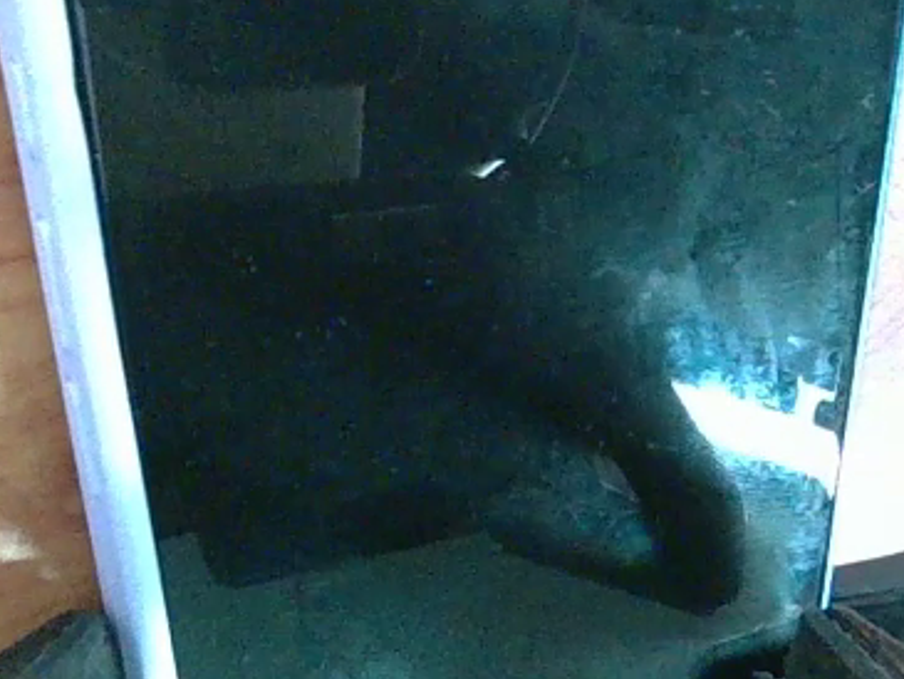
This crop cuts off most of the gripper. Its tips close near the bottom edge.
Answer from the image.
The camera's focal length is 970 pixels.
vertical aim offset for the phone located at (x=452, y=53), gripper frame - up 5.8 cm
